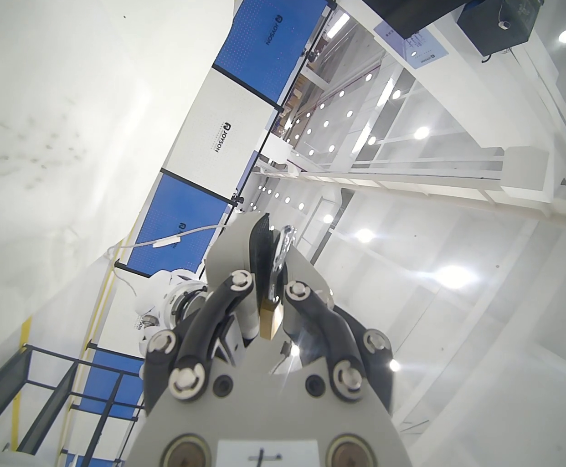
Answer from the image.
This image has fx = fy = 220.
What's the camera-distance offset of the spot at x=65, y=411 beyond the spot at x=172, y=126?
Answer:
2.89 m
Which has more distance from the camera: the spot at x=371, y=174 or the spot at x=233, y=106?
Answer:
the spot at x=371, y=174
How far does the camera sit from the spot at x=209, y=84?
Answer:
2.64 m
